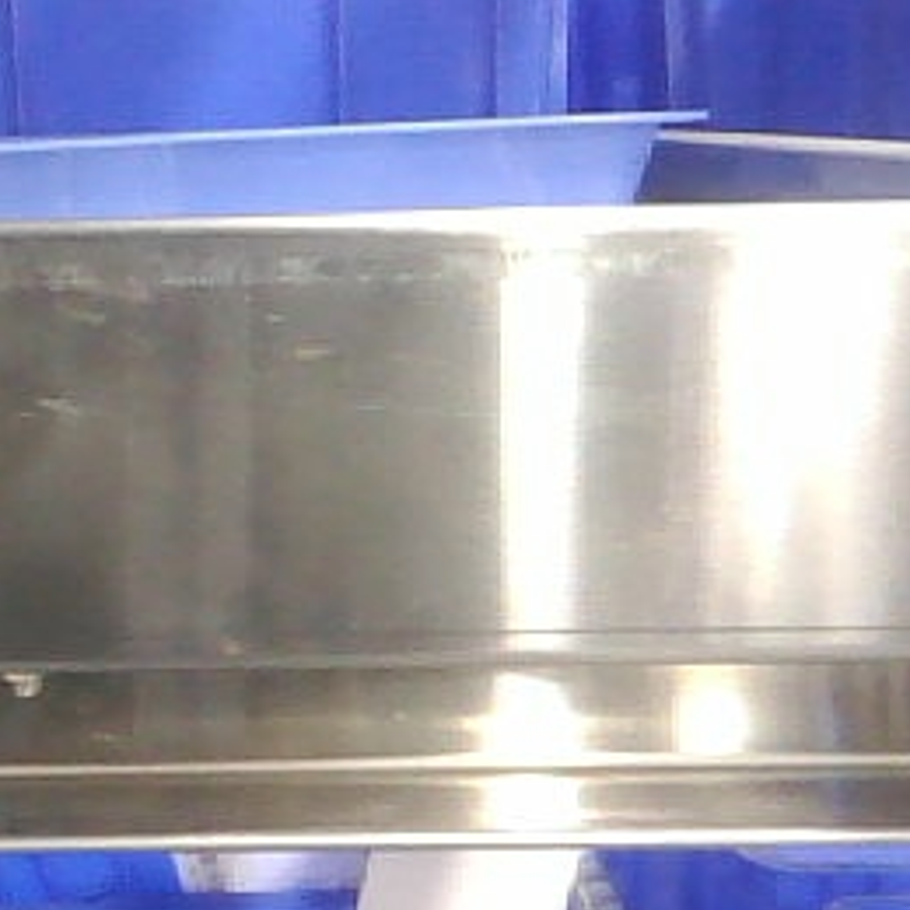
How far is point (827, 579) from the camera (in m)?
0.262
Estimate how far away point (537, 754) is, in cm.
30.1
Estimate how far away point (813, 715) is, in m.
0.301
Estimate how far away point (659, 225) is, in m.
0.250
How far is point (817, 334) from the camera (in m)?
0.254
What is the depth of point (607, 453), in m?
0.257
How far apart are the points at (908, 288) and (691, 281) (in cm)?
3.2
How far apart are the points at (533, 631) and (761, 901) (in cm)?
75.8
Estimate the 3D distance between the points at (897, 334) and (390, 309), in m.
0.075
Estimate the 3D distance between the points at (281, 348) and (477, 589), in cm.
4.7
